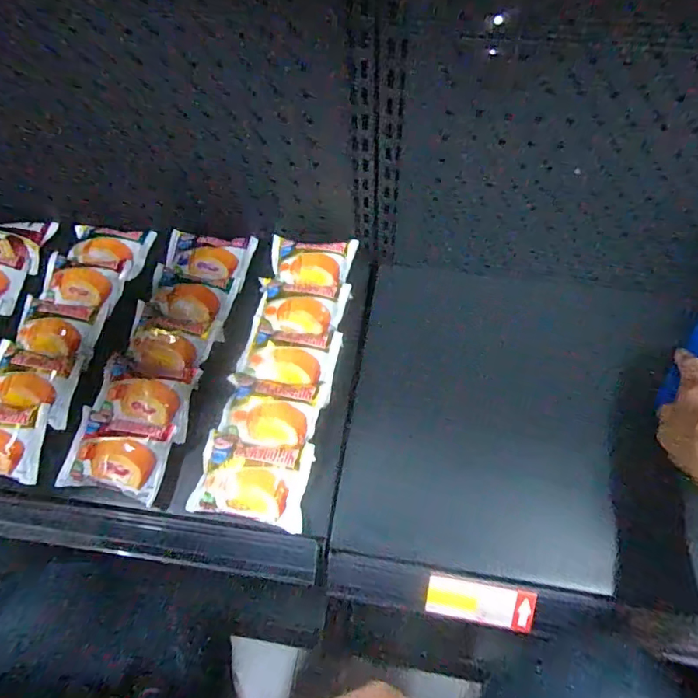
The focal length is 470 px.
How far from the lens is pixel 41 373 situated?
0.482 metres

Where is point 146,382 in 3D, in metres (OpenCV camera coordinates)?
(-0.204, 0.033, 0.479)

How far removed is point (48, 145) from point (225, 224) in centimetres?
22.0

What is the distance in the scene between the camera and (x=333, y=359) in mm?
505

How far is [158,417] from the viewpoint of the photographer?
18.48 inches

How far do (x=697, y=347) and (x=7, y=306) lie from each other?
2.547 ft

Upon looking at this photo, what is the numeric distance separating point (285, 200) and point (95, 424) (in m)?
0.323

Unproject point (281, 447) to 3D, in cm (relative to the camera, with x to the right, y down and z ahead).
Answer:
(-6.4, 9.3, 44.9)

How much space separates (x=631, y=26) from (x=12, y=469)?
71.8 cm

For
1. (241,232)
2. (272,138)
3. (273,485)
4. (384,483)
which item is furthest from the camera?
(241,232)

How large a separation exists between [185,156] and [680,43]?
506mm

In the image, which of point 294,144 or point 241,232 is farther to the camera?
point 241,232

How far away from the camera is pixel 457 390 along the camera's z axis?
0.514 metres

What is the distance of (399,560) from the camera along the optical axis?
1.527 ft

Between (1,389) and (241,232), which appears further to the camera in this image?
(241,232)

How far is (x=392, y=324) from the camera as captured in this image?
0.535 m

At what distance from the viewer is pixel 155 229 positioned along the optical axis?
0.596 m

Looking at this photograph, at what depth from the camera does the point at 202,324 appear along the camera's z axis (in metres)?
0.513

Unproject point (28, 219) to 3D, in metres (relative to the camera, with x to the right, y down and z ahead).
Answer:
(-0.404, -0.163, 0.598)

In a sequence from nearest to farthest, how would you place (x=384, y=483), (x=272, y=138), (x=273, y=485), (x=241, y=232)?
(x=273, y=485) → (x=384, y=483) → (x=272, y=138) → (x=241, y=232)

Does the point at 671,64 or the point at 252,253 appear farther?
the point at 252,253

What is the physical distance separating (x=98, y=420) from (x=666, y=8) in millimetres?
645

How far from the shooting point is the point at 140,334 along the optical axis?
51.0 cm
